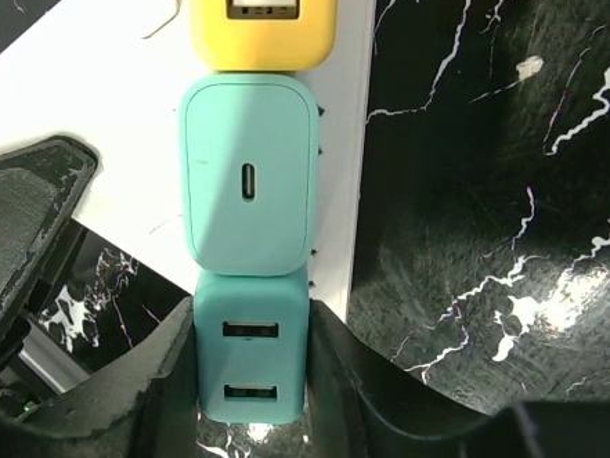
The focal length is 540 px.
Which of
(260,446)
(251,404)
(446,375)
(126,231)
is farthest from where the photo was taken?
(260,446)

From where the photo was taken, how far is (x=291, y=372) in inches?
4.98

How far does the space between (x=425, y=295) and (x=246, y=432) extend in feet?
0.43

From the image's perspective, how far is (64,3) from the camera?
0.436 ft

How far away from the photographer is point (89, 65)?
0.14 meters

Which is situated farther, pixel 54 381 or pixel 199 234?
pixel 54 381

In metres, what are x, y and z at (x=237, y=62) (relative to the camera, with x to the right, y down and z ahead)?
(-0.012, -0.030, 0.097)

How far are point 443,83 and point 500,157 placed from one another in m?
0.03

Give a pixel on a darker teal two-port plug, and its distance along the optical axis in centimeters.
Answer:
(246, 368), 12.5 centimeters

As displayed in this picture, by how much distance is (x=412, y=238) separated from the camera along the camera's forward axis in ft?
0.59

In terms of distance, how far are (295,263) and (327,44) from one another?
4.5 centimetres

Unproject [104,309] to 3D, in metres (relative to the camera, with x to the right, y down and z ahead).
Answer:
(-0.111, 0.044, 0.290)

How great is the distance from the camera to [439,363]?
0.628ft

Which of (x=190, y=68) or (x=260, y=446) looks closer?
(x=190, y=68)

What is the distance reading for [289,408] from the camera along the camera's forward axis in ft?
0.43

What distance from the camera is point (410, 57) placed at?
6.31 inches

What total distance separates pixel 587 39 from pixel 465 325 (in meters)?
0.09

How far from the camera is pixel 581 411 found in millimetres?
35
